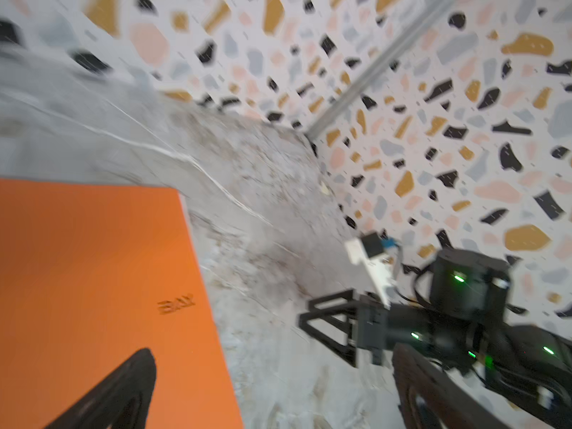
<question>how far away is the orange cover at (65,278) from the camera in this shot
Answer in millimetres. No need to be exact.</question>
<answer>218 mm</answer>
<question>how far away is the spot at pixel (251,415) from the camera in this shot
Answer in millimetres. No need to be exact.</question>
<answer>282 mm</answer>
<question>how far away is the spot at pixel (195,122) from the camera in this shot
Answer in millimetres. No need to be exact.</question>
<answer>436 mm</answer>
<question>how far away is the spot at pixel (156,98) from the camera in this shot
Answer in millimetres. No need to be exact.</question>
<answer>398 mm</answer>
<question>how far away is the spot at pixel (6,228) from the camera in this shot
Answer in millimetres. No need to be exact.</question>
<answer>206 mm</answer>
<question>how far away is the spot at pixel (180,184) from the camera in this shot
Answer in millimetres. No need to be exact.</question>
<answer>356 mm</answer>
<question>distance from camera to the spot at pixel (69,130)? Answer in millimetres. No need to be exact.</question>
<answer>284 mm</answer>
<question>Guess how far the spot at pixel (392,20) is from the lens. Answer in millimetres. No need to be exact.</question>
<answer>568 mm</answer>
